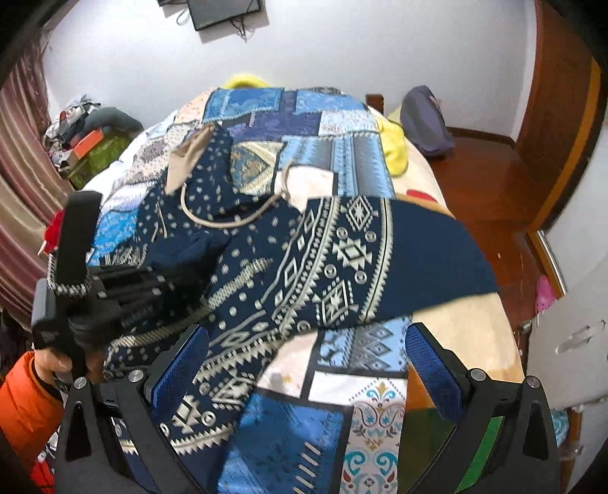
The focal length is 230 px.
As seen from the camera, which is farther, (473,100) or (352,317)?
(473,100)

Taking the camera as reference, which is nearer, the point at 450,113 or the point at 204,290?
the point at 204,290

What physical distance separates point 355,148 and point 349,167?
6.2cm

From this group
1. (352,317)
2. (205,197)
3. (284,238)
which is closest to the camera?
(352,317)

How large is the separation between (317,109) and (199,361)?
2.032 ft

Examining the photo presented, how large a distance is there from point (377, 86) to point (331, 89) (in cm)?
80.1

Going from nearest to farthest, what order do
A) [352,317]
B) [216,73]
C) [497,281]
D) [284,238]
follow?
[352,317]
[284,238]
[497,281]
[216,73]

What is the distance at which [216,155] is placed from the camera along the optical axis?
0.367 metres

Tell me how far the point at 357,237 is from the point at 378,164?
0.591ft

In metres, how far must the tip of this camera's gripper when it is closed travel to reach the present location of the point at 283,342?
0.091

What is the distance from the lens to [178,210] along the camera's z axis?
34.1cm

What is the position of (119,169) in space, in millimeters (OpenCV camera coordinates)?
(-668, -312, 592)

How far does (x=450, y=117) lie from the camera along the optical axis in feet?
4.103

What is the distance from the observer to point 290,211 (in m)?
0.299

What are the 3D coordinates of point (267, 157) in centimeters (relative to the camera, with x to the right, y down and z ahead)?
(-6.6, -16.7, 36.4)

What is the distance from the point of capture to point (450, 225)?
0.900 ft

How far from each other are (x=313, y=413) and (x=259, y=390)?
0.156 ft

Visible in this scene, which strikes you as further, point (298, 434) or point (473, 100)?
point (473, 100)

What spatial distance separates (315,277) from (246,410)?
0.140 m

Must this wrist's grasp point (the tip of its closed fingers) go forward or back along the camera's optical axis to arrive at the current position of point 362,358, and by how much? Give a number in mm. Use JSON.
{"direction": "forward", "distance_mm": 56}

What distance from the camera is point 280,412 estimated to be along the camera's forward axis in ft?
0.511

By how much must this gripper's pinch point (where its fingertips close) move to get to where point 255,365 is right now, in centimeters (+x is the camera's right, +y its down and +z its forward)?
(-4.5, 5.5, 5.1)

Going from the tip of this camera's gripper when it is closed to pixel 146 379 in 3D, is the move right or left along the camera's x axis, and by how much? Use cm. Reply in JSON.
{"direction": "left", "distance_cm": 6.0}

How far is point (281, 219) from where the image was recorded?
0.298 m

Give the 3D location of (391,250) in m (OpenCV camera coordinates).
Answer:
(0.086, -0.007, 0.230)

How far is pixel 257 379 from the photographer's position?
0.568ft

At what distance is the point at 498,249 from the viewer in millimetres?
822
